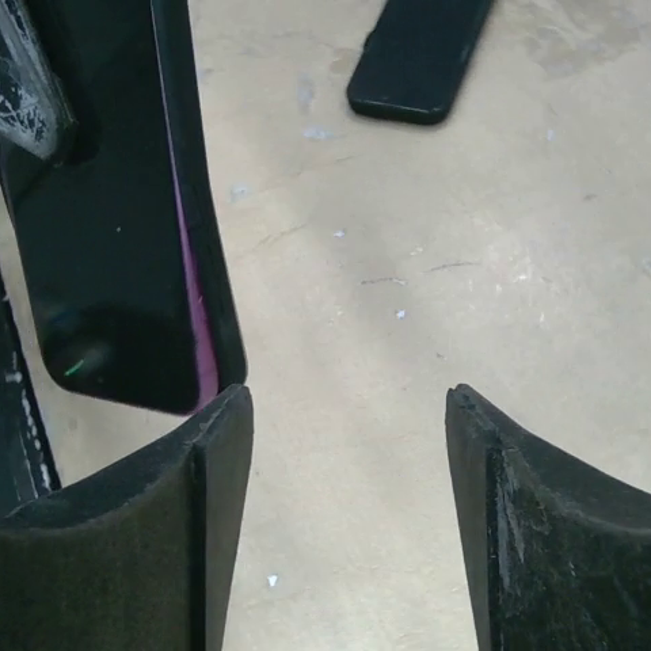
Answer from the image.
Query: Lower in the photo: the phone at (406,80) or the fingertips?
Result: the fingertips
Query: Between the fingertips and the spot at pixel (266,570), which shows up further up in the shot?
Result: the fingertips
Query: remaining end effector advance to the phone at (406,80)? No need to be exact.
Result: 0.31 meters
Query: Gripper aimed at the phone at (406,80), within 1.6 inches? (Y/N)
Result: N
